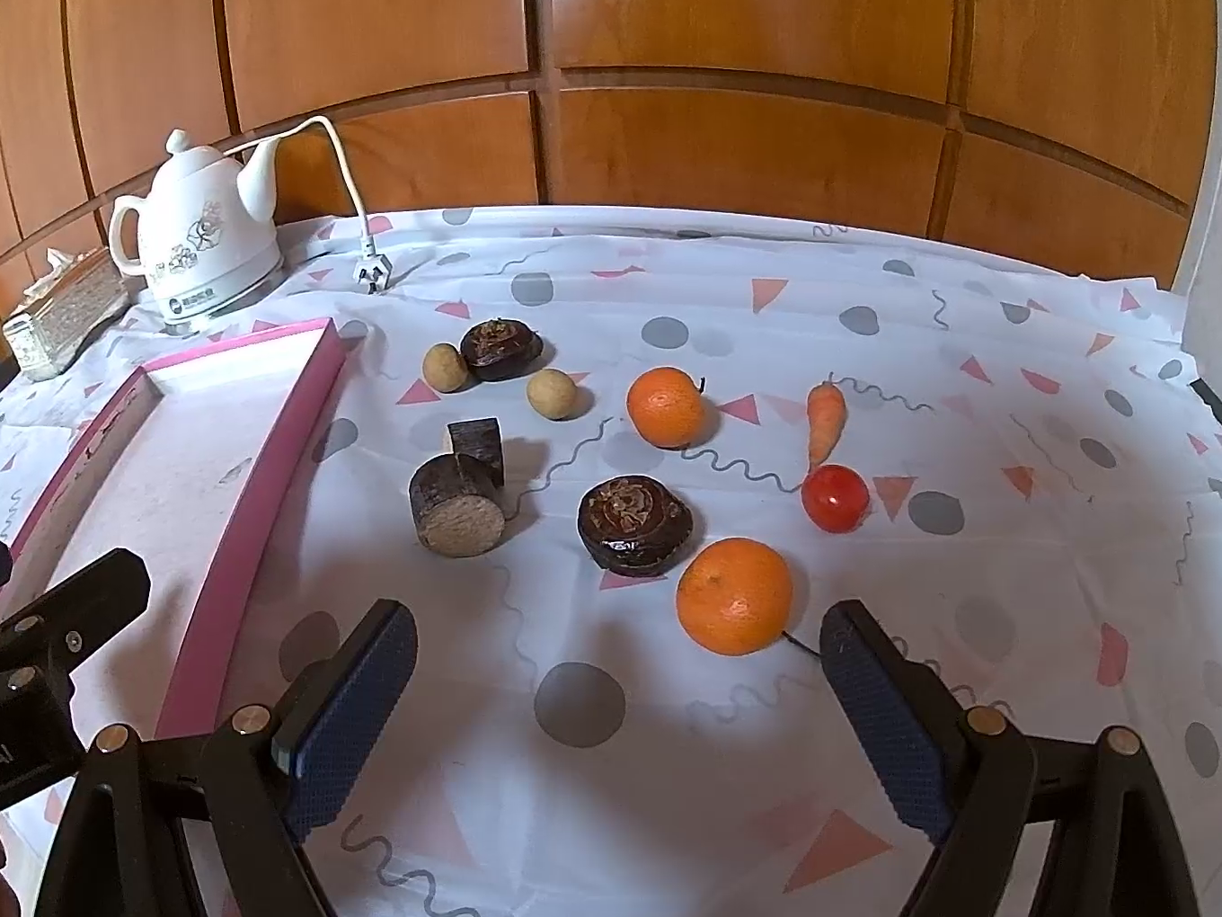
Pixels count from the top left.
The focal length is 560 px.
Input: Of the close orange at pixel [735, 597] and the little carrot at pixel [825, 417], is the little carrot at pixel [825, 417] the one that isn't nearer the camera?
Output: Yes.
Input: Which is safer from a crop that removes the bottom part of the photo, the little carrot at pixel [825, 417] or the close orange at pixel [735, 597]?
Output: The little carrot.
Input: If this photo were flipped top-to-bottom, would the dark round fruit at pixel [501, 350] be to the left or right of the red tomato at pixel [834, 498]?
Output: Left.
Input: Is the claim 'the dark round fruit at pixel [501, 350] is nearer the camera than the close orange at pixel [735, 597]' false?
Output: Yes.
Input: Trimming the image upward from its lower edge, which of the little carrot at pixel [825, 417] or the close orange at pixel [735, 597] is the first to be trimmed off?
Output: The close orange.
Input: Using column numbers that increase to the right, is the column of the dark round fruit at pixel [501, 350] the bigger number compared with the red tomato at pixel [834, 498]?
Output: No.
